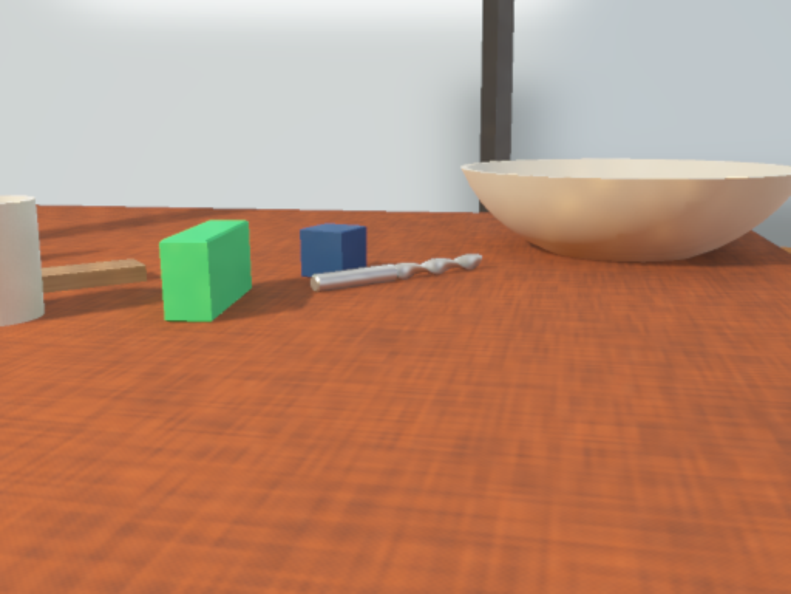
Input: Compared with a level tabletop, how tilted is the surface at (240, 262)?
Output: Approximately 90 degrees
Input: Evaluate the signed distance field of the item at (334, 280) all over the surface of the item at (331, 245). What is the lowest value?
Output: Approximately 0.9 centimetres
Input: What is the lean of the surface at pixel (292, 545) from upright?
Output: Approximately 90 degrees
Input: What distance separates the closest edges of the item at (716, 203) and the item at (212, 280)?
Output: Approximately 11.1 centimetres
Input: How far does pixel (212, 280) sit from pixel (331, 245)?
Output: Approximately 7.3 centimetres
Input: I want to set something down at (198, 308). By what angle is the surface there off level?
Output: Approximately 90 degrees
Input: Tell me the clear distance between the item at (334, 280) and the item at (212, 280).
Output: Approximately 2.3 centimetres
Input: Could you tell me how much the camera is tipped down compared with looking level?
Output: Approximately 13 degrees
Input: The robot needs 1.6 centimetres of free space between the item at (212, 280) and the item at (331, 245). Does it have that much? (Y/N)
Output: Y
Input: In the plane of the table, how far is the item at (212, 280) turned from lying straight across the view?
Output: Approximately 86 degrees
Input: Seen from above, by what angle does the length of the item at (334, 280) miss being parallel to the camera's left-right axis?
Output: Approximately 35 degrees
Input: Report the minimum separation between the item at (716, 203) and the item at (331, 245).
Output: Approximately 6.0 centimetres
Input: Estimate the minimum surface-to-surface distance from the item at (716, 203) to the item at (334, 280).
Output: Approximately 2.8 centimetres
